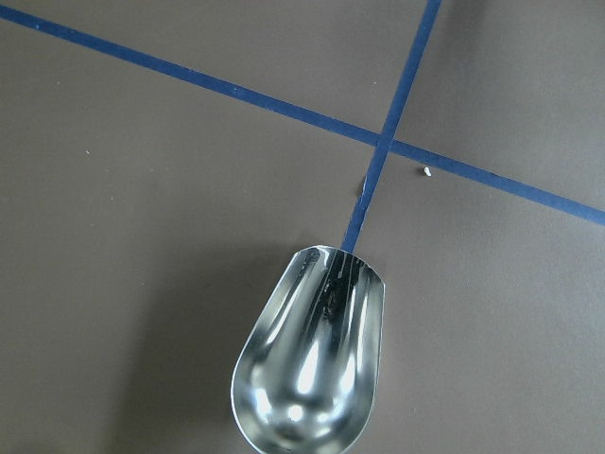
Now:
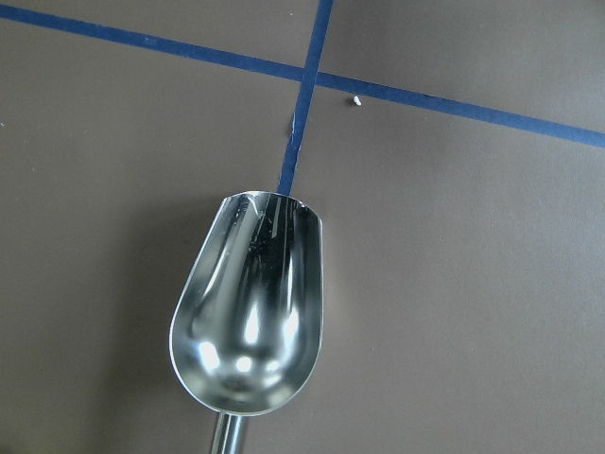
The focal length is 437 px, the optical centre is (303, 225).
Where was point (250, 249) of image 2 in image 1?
[315, 301]
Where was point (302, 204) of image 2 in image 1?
[365, 263]
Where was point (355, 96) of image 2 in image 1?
[426, 167]
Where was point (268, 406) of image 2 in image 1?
out of view
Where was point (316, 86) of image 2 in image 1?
[389, 153]
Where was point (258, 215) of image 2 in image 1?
[325, 269]
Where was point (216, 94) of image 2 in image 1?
[295, 148]
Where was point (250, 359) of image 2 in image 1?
[301, 409]
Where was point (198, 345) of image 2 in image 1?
[255, 391]
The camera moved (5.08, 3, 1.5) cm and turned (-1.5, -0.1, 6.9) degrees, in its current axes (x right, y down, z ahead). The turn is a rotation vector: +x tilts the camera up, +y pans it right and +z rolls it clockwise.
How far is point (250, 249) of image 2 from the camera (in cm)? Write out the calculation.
Same point in image 1: (315, 301)
Lens distortion: small
Without the rotation = (315, 301) rotated by (1.5, 0.1, -6.9) degrees = (324, 287)
Disparity in x = 324 − 250 = 74 px
Pixels from centre = 324 − 303 = 21 px
Depth = (focal length × move right − pixels from centre × move ahead) ÷ disparity = (437 × 5.08 − 21 × 1.5) ÷ 74 = (2219.96 − 31.5) ÷ 74 = 2188.46 ÷ 74 = 29.6 cm
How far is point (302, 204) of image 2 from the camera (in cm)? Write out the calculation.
Same point in image 1: (365, 263)
Lens distortion: small
Without the rotation = (365, 263) rotated by (1.5, 0.1, -6.9) degrees = (369, 244)
Disparity in x = 369 − 302 = 67 px
Pixels from centre = 369 − 303 = 66 px
Depth = (focal length × move right − pixels from centre × move ahead) ÷ disparity = (437 × 5.08 − 66 × 1.5) ÷ 67 = (2219.96 − 99) ÷ 67 = 2120.96 ÷ 67 = 31.7 cm
